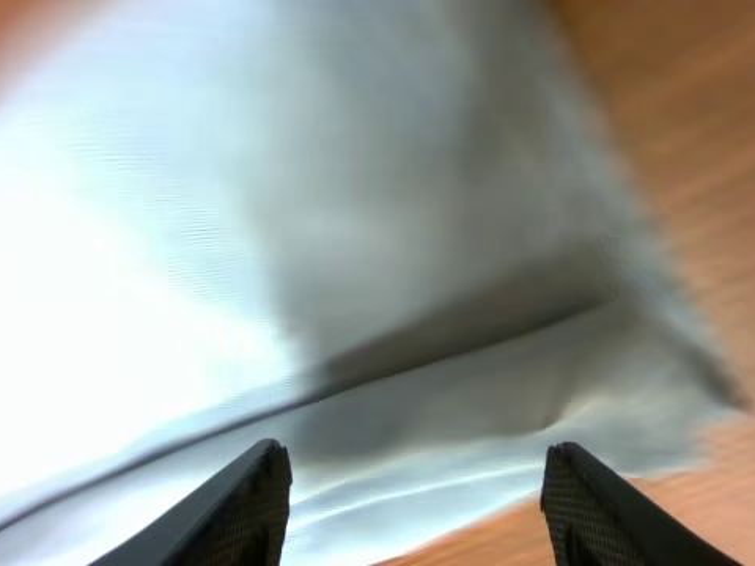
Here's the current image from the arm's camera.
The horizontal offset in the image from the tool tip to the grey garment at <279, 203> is 2.8 centimeters left.
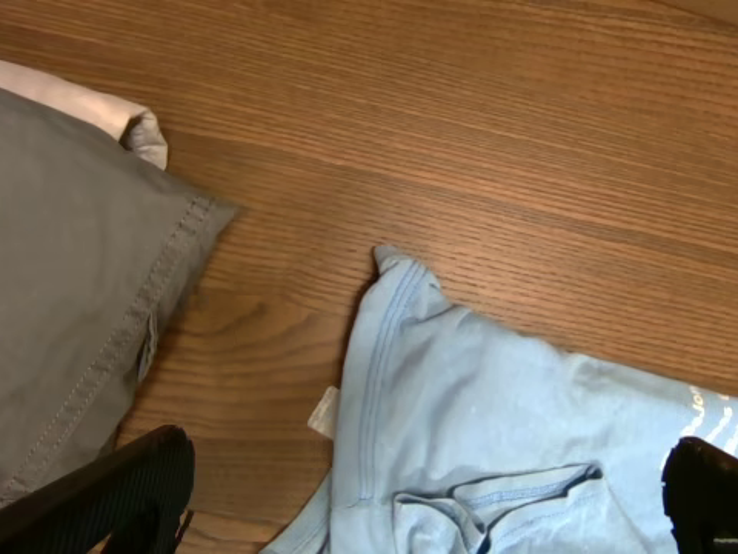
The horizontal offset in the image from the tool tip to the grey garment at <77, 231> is 15.5 centimeters left.
